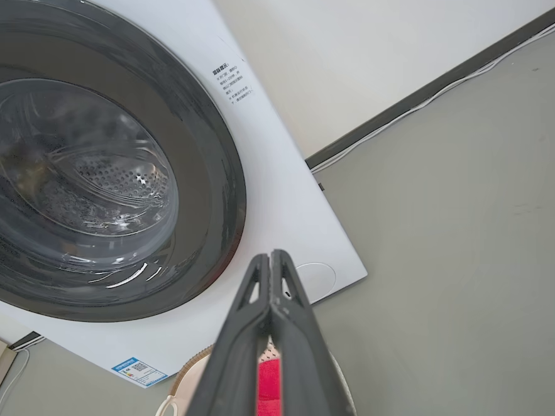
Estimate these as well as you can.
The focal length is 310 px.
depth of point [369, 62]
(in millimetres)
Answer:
1058
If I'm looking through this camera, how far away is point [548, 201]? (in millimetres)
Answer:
601
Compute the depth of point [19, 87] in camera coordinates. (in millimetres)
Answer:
388
